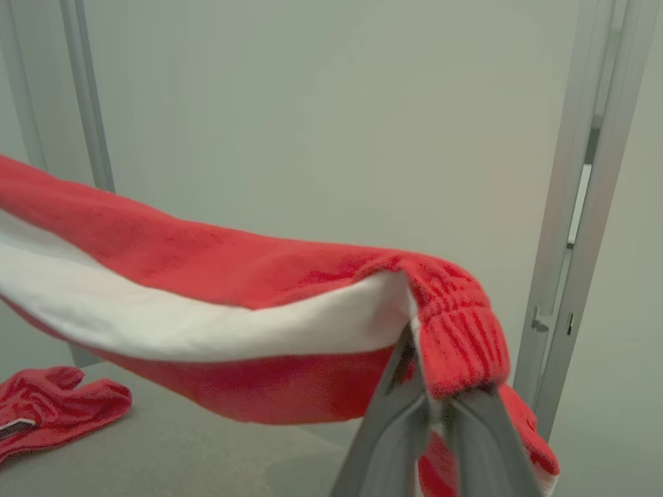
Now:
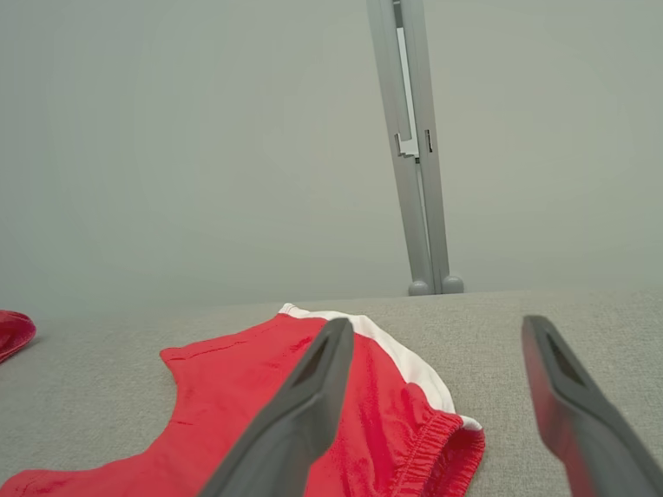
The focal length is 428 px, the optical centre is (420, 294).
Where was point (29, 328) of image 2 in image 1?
[125, 403]
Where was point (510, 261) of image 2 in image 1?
[618, 475]
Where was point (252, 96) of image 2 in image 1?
[403, 221]
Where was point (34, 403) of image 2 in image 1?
out of view
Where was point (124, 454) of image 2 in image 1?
out of view
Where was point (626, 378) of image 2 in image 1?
out of view
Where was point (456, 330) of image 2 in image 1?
out of view
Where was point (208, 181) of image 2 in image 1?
hidden
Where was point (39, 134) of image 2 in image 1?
[212, 186]
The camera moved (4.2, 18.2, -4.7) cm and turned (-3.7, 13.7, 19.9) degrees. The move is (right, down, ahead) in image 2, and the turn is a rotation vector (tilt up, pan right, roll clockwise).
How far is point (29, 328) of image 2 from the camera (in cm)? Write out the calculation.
In image 1: (125, 403)
Lens distortion: too large to triangulate
Estimated depth ~ 44.7 cm
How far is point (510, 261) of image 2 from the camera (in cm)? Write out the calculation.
In image 1: (618, 475)
Lens distortion: small
With the camera's turn undone = (618, 475) rotated by (3.7, -13.7, -19.9) degrees = (542, 377)
Parallax in y = 377 - 261 = 116 px
Pixels from centre = 377 - 294 = 83 px
Depth = (focal length * move down - pixels from centre * move ahead) / parallax = (428 * 18.2 - 83 * (-4.7)) / 116 = (7789.6 - (-390.1)) / 116 = 8179.7 / 116 = 70.5 cm
